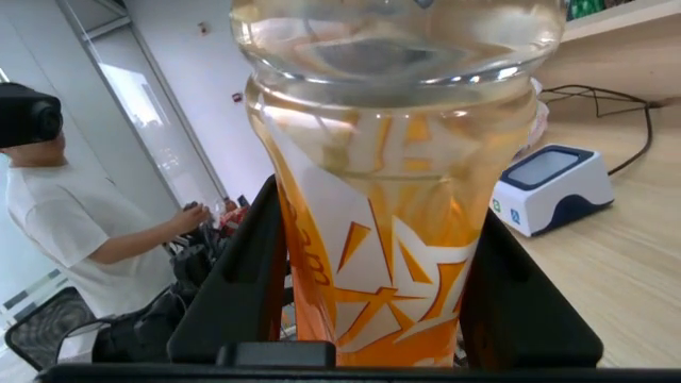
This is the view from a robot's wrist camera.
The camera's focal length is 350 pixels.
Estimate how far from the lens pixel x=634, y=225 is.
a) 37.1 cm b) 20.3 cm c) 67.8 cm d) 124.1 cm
a) 37.1 cm
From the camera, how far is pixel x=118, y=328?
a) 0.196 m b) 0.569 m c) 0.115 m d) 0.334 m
b) 0.569 m
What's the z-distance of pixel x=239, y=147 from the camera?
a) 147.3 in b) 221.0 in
a) 147.3 in
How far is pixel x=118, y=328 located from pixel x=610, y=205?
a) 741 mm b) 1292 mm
a) 741 mm
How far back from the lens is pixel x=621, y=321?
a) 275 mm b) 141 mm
a) 275 mm
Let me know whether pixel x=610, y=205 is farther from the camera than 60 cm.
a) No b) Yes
a) No
